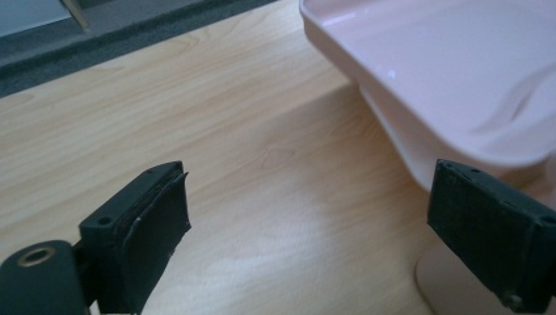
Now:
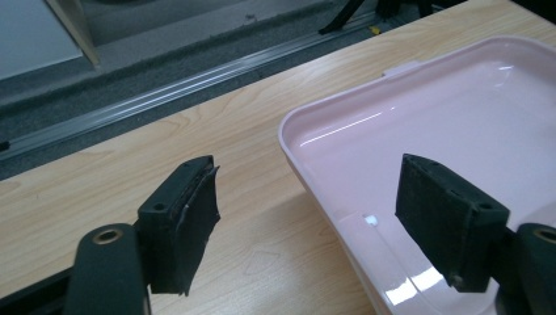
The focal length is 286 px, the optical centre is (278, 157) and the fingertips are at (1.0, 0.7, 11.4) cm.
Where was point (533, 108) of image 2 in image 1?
out of view
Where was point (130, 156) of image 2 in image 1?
[142, 71]
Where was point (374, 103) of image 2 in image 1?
out of view
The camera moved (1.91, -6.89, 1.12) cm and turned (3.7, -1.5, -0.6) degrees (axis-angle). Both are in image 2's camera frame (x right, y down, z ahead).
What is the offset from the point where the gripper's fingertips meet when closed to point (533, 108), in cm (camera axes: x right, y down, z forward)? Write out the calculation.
Same point in image 1: out of view, so can't triangulate
Estimated depth ~ 20.4 cm
Right of the camera ~ 18.4 cm
Down from the camera ~ -3.6 cm
From the fingertips = (right, down, depth) - fingertips = (18.4, -3.6, 20.4) - (1.0, 0.7, 11.4) = (17.4, -4.3, 9.0) cm
Would the fingertips close on that exact spot? no
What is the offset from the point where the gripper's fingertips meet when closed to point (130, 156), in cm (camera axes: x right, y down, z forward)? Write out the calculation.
Same point in image 1: (142, 71)
Lens distortion: small
Corrected for the turn = (142, 71) rotated by (-3.7, 1.5, 0.6) degrees = (154, 90)
Shift in y = 90 - 156 = -66 px
Pixels from centre = 90 - 157 = -67 px
Depth = (focal length * move down - pixels from centre * move ahead) / shift = (286 * (-6.89) - (-67) * 1.12) / (-66) = (-1970.54 - (-75.04)) / (-66) = -1895.5 / (-66) = 28.7 cm
Right of the camera = (x - centre x) * depth / focal length = (130 - 278) * 28.7 / 286 = -14.9 cm
Down from the camera = (y - centre y) * depth / focal length = (156 - 157) * 28.7 / 286 = -0.1 cm
From the fingertips = (right, down, depth) - fingertips = (-14.9, -0.1, 28.7) - (1.0, 0.7, 11.4) = (-15.9, -0.8, 17.3) cm
Would the fingertips close on that exact spot? no
